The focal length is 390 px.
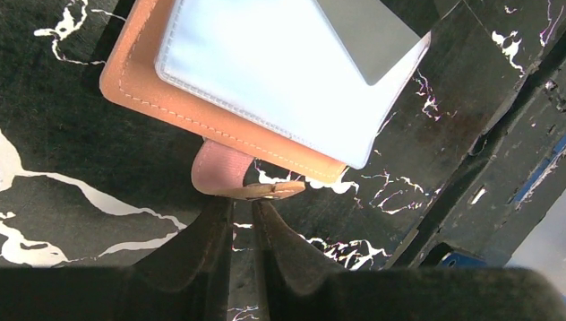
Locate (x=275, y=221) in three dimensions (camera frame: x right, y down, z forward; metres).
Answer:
(-0.002, 0.017, 0.110)

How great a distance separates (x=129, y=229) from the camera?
13.3 centimetres

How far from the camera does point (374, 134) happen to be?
0.161m

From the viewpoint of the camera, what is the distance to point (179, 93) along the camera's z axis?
0.375 ft

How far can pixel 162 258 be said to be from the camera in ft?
0.264

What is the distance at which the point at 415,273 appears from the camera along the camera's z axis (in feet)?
0.113

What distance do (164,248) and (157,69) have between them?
0.047m

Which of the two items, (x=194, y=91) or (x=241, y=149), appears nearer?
(x=194, y=91)

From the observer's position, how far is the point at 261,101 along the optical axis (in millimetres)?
123

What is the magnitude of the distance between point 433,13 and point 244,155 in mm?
84

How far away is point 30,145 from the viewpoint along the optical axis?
0.336 ft

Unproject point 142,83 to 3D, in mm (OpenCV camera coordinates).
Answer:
(-40, -22, 107)

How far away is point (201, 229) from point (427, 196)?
0.159 meters

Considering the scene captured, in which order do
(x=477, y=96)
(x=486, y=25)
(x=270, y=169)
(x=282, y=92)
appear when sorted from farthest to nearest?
(x=477, y=96) > (x=486, y=25) > (x=270, y=169) > (x=282, y=92)

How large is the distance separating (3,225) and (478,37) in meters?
0.201

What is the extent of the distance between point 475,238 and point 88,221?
262 millimetres

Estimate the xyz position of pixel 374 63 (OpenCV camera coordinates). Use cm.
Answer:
(3.3, -3.6, 14.5)

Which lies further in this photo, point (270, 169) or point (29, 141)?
point (270, 169)

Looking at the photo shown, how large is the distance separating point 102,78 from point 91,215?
0.049 metres

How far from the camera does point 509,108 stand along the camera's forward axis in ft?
0.791

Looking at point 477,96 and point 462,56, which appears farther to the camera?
point 477,96

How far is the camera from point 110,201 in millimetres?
124

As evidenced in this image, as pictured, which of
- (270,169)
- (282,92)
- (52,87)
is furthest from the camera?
(270,169)
